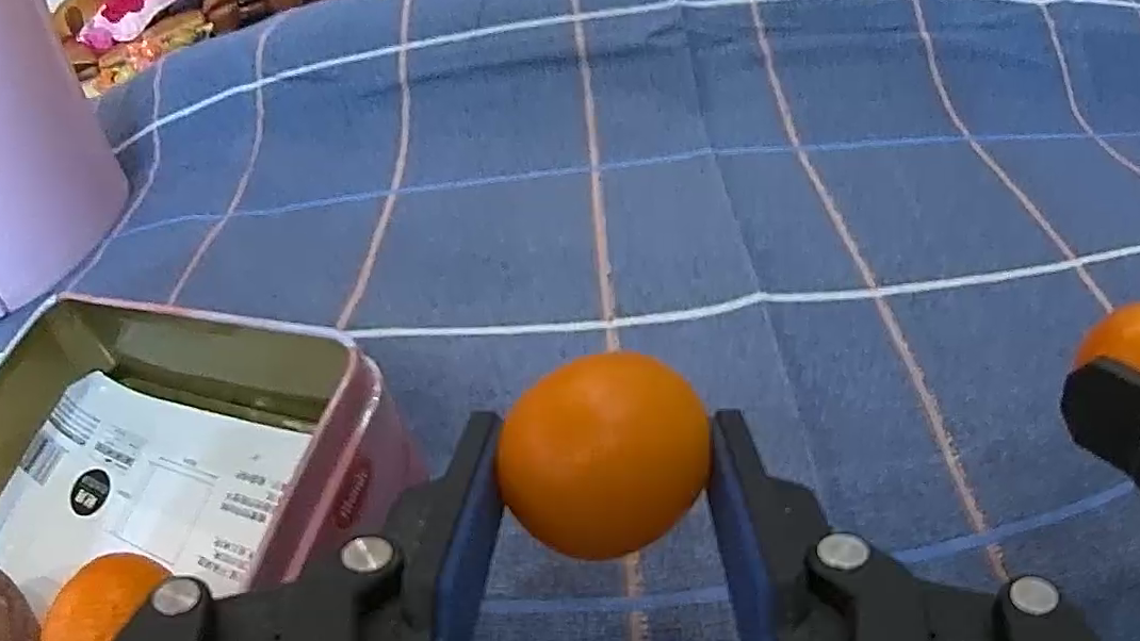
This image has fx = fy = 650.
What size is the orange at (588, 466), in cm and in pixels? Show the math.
Actual size ≈ 3.7 cm
Endpoints: (521, 521), (690, 385)
Size in pixels = √((690 − 521)² + (521 − 385)²) = 217 px
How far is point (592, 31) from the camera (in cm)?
30.3
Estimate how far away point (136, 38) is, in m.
2.337
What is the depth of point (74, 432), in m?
0.173
